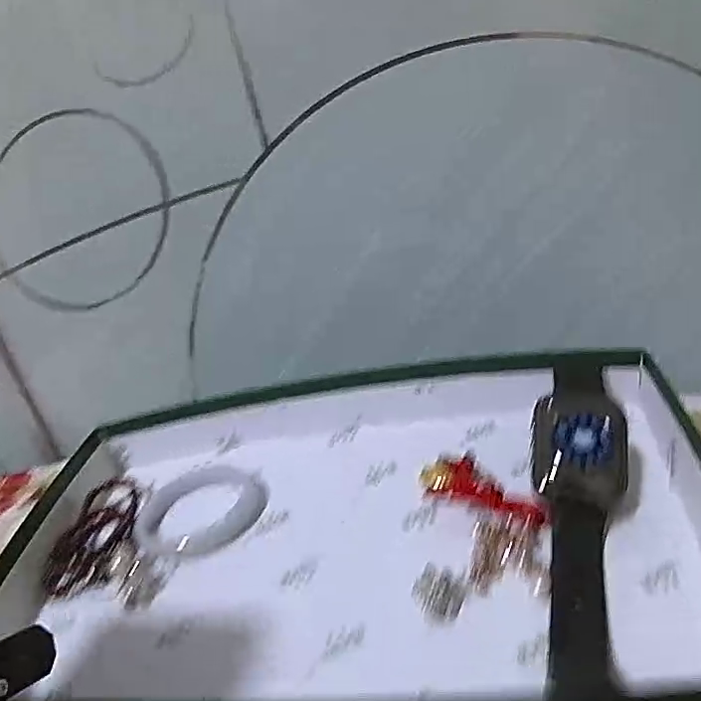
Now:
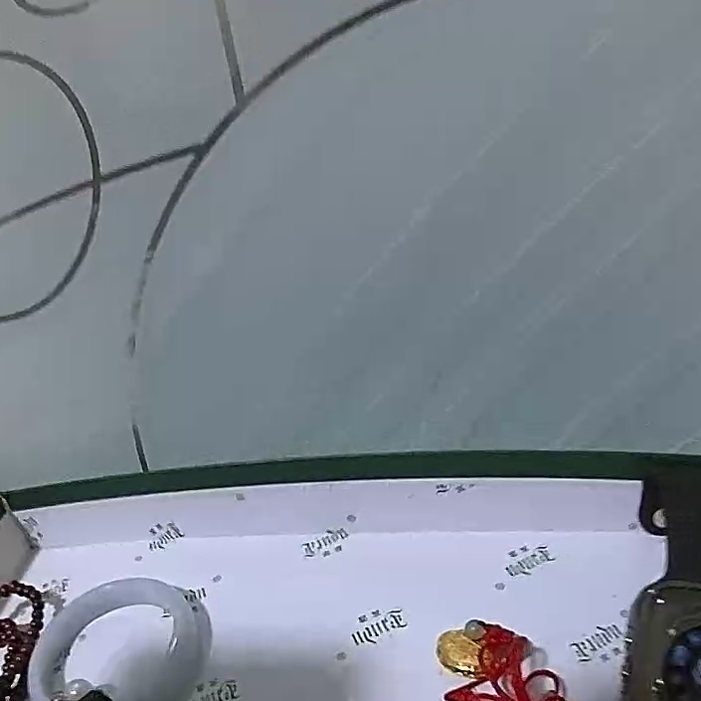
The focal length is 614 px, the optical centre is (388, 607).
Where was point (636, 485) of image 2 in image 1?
[548, 372]
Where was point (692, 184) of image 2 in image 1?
[571, 175]
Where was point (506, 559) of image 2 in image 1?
[467, 431]
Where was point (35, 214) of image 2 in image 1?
[118, 228]
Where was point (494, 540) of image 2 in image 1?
[459, 422]
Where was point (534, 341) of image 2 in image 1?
[477, 296]
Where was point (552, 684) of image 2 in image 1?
[495, 487]
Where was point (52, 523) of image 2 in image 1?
[139, 444]
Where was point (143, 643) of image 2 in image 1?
[216, 507]
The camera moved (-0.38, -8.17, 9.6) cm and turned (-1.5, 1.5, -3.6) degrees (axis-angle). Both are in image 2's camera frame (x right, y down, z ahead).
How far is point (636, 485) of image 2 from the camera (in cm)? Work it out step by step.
Same point in image 1: (548, 372)
Lens distortion: too large to triangulate
Depth by eye: about 20.2 cm
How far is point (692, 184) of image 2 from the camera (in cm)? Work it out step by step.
Same point in image 1: (571, 175)
Lens distortion: too large to triangulate
Depth by eye: about 16.7 cm
